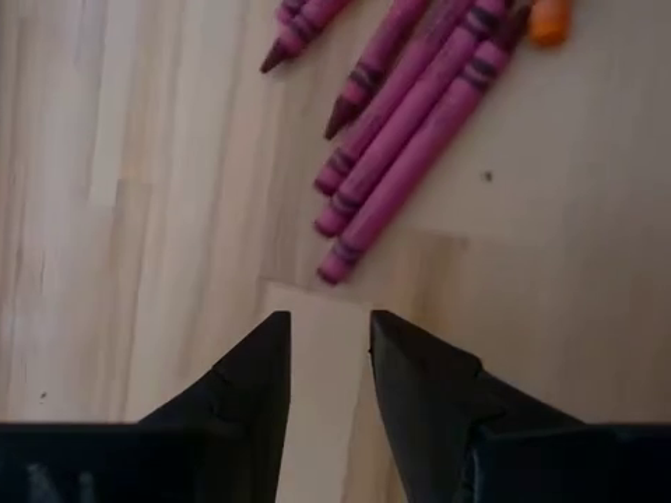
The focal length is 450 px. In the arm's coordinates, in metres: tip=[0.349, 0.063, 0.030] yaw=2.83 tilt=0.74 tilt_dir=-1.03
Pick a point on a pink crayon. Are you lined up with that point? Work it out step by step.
Pink crayon: pixel (457, 104)
Where the gripper would land, going straight down: (394, 328)
Offset right in the image: about 0.024 m
Offset up in the image: about 0.061 m
Image right, in the arm's axes = (cos(yaw), sin(yaw)) = (cos(2.83), sin(2.83)) = (-0.952, 0.307)
Image up, in the arm's axes = (-sin(yaw), cos(yaw)) = (-0.307, -0.952)
Move = offset right * image right + offset up * image up = 0.024 * (-0.952, 0.307) + 0.061 * (-0.307, -0.952) = (-0.042, -0.051) m
Goal = tip + move = (0.349, 0.063) + (-0.042, -0.051) = (0.307, 0.012) m
Distance to move = sqrt((-0.042)^2 + (-0.051)^2) = 0.066 m
Lined up (within 0.02 m)? 0.066 >= 0.02, so no
